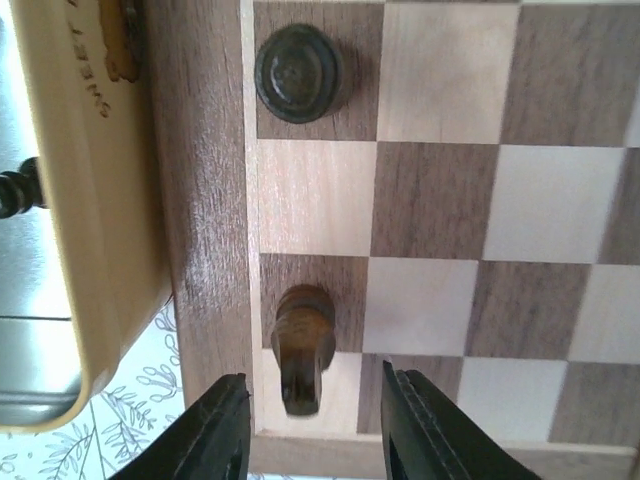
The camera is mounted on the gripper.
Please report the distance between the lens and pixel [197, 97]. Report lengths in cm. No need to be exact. 10 cm
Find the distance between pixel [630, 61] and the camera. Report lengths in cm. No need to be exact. 10 cm
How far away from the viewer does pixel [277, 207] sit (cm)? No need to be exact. 11 cm
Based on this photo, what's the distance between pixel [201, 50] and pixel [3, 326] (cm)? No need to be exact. 13 cm
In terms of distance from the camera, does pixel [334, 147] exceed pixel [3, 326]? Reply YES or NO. NO
